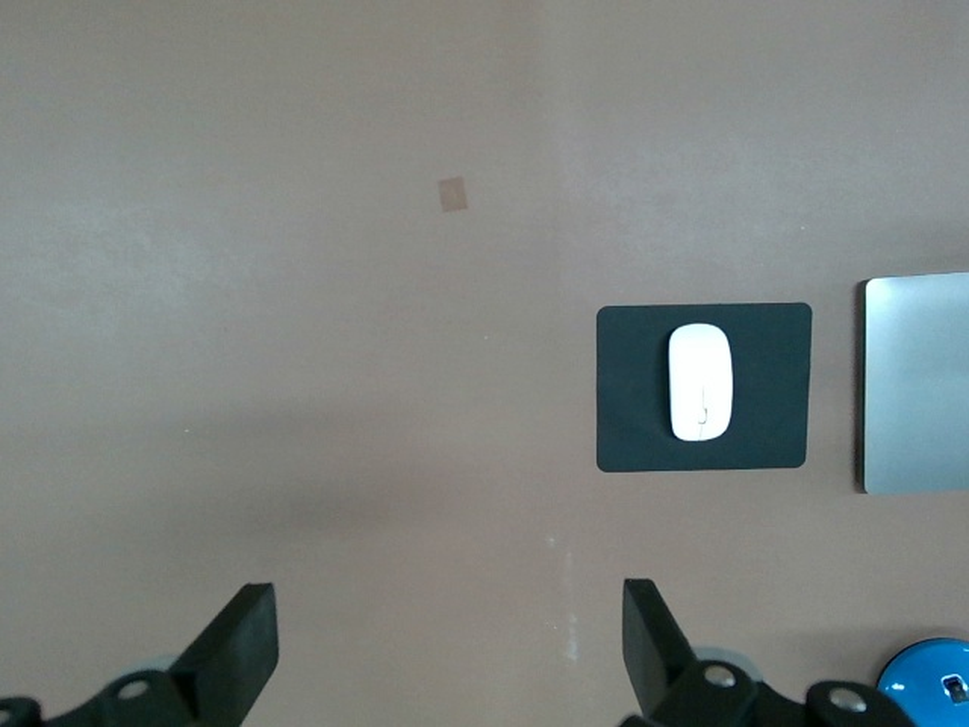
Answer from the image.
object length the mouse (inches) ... 4.4
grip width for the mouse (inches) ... 2.3
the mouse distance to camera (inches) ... 21.6
